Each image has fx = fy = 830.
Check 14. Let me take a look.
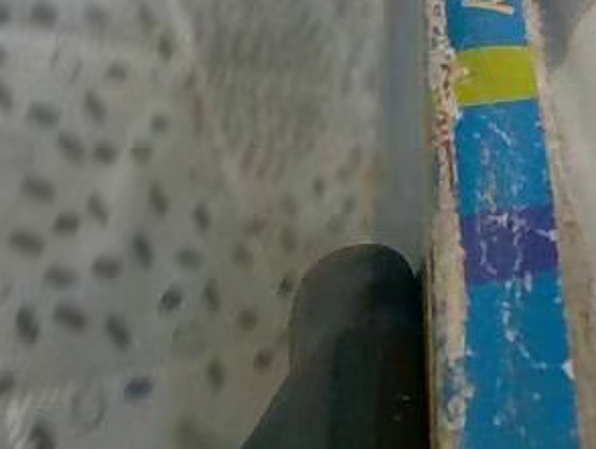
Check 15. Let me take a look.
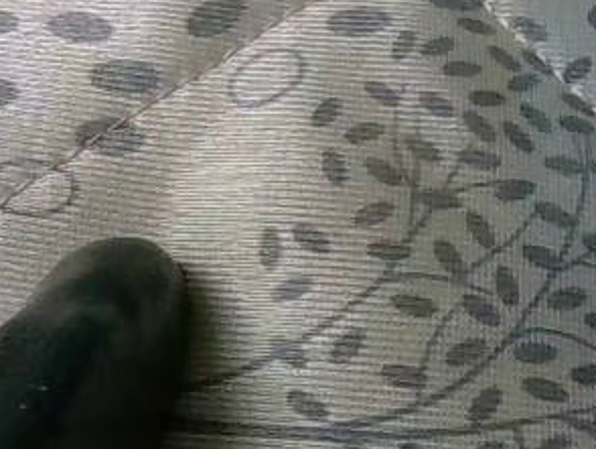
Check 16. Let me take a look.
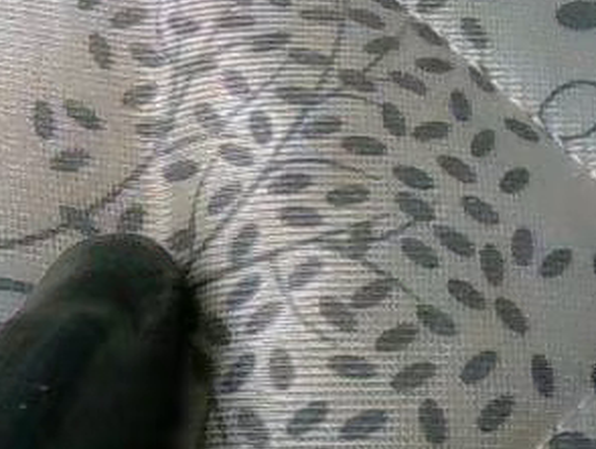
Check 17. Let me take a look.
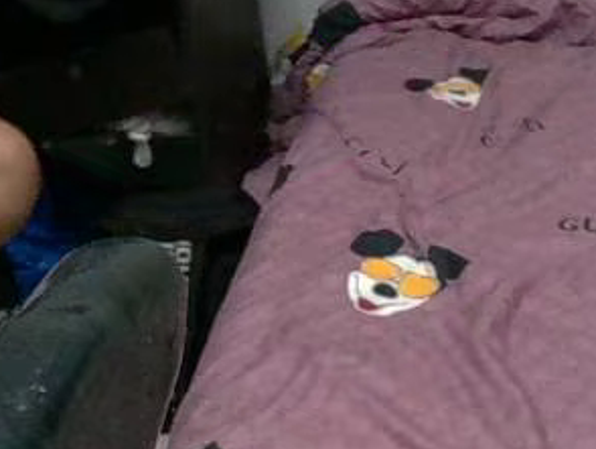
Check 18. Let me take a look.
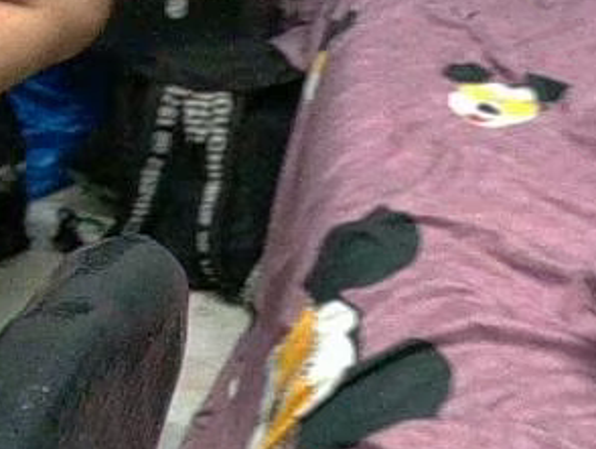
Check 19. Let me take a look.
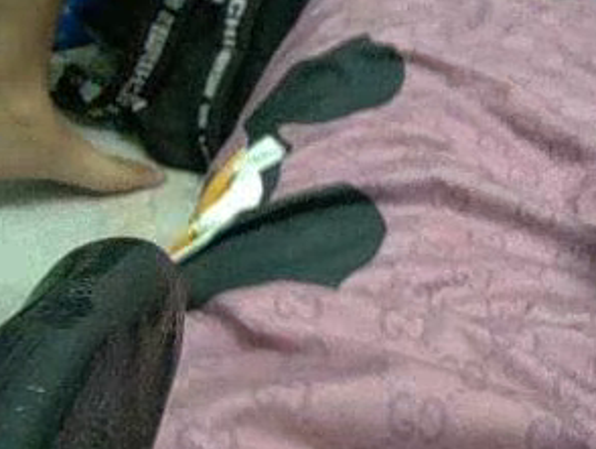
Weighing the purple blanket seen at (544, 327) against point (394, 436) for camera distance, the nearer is point (394, 436).
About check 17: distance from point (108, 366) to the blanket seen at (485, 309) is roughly six hundred fifty millimetres
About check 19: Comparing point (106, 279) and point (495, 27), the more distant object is point (495, 27).
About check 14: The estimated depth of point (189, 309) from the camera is two hundred thirty-two millimetres.
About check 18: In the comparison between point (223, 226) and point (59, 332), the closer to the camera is point (59, 332).
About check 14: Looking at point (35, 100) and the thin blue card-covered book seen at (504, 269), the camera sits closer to the thin blue card-covered book seen at (504, 269).
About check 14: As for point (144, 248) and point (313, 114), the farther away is point (313, 114).
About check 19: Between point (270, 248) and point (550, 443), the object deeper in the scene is point (270, 248).
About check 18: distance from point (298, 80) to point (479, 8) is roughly two hundred eighty-eight millimetres
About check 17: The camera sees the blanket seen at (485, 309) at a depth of six hundred ninety-seven millimetres.
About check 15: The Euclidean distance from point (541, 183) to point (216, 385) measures forty-eight millimetres.
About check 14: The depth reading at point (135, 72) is two hundred fifty-nine millimetres.
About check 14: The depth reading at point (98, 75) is two hundred forty-seven millimetres.
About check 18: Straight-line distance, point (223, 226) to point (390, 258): six hundred nineteen millimetres.
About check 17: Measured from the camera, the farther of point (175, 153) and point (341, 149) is point (175, 153).
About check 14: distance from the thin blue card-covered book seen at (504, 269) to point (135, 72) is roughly two hundred twelve millimetres
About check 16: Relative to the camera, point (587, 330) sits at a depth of ninety-eight millimetres.
